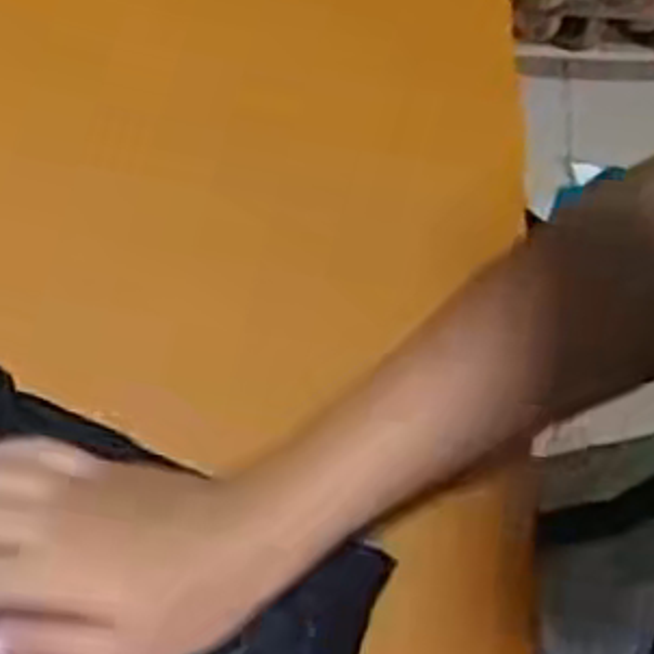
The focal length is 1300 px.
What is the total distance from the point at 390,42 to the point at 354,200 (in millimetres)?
107

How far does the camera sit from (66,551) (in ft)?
1.562

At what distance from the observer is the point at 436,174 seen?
0.843 m

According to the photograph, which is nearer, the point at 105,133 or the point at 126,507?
the point at 126,507

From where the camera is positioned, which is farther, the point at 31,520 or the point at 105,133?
the point at 105,133

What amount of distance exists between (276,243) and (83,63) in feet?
0.578

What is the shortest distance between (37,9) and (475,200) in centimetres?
30.7

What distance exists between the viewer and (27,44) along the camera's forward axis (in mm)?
752

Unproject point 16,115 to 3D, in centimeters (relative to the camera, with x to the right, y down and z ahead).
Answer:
(-19.0, -12.9, 77.7)

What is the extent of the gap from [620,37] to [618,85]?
0.229 meters

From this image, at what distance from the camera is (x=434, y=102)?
32.57 inches

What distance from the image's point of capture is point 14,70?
0.759m

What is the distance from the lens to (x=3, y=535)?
1.569ft

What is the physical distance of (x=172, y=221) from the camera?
83.5 centimetres

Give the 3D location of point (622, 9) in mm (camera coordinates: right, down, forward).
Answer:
(258, -278, 1155)

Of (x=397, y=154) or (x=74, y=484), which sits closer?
(x=74, y=484)

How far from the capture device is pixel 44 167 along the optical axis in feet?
2.624

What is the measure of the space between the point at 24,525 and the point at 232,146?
1.275 ft

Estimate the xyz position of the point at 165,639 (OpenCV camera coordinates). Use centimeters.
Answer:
(-5.8, 11.0, 47.1)

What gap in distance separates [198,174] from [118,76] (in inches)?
3.37

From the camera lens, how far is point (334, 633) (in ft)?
1.771
